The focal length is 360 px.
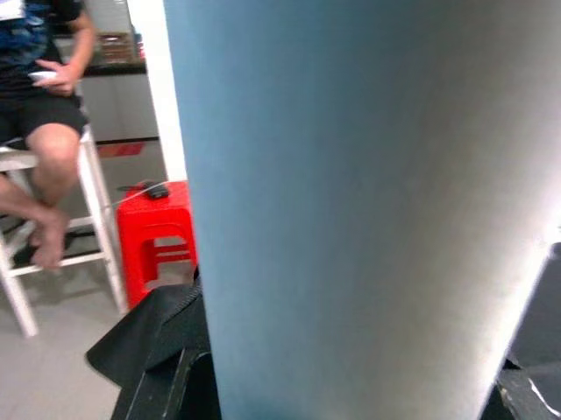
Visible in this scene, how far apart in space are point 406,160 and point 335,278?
1.8 centimetres

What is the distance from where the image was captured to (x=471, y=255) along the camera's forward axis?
0.149ft

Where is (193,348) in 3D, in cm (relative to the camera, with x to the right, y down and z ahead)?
(-1.6, 2.6, 6.5)

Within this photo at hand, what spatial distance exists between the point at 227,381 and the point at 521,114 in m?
0.06

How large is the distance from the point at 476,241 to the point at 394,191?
0.01m

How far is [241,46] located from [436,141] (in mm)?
24

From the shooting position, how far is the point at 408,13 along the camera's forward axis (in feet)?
0.12

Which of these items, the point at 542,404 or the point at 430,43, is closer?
the point at 430,43

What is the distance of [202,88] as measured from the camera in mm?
43

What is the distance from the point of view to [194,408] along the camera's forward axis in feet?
0.20

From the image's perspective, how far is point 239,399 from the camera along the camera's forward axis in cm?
6.1

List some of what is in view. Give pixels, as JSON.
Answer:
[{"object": "red plastic stool", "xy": [159, 236]}, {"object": "white stool", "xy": [94, 186]}]

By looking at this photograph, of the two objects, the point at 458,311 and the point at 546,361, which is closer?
the point at 458,311

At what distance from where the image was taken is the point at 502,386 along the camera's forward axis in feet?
0.20

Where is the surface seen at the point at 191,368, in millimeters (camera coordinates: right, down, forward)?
(-16, 29, 62)

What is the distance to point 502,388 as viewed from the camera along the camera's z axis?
61mm

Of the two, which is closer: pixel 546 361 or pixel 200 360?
pixel 200 360

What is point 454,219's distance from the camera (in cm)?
4.3
